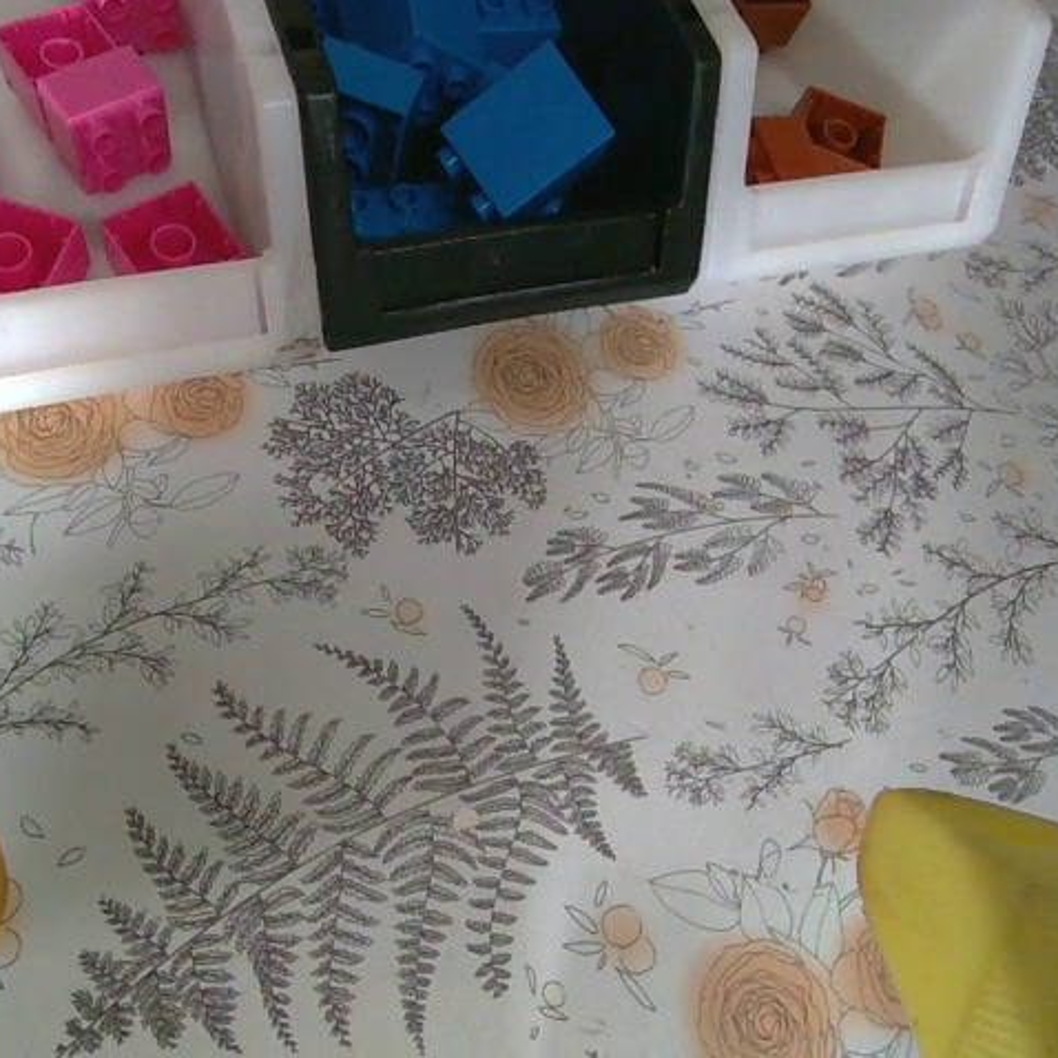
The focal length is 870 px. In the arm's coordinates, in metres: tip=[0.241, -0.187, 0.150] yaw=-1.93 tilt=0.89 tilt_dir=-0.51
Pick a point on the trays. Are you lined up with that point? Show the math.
Trays: pixel (71, 350)
Spot straight below the gripper: (328, 885)
Gap right in the picture: about -0.072 m
Gap up in the picture: about 0.125 m
Picture right, in the arm's axes = (cos(yaw), sin(yaw)) = (cos(-1.93), sin(-1.93)) = (-0.352, -0.936)
Picture up, in the arm's axes = (-sin(yaw), cos(yaw)) = (0.936, -0.352)
Move = gap right * picture right + gap up * picture up = -0.072 * (-0.352, -0.936) + 0.125 * (0.936, -0.352) = (0.142, 0.023) m
New position = tip + move = (0.241, -0.187) + (0.142, 0.023) = (0.383, -0.164) m
Distance to move = sqrt(0.142^2 + 0.023^2) = 0.144 m
Lined up (within 0.02 m)? 0.144 >= 0.02, so no
